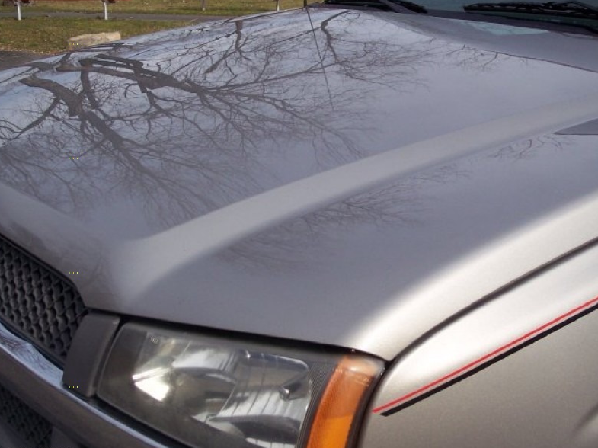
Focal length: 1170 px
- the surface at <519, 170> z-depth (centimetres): 371
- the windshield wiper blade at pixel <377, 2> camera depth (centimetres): 484
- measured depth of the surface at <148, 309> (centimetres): 357
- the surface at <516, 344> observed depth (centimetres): 352
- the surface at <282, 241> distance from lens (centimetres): 360
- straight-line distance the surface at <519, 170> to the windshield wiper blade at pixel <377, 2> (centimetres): 139
